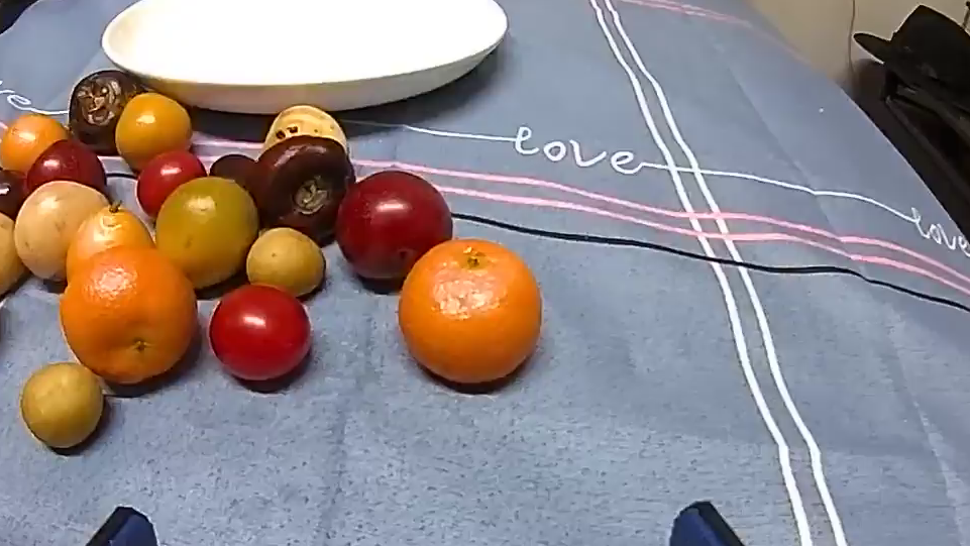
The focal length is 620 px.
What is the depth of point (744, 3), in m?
0.55
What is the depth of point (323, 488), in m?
0.17
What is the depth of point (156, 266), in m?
0.18
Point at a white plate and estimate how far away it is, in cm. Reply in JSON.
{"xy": [335, 36], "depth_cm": 38.3}
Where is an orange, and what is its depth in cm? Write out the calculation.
Pixel: (470, 301)
Opposite edges: (470, 239), (470, 384)
Apparent size = 384 − 239 = 145 px
Real size ≈ 4.5 cm
Distance from the camera = focal length × real size / apparent size = 620 × 4.5 / 145 = 19.2 cm
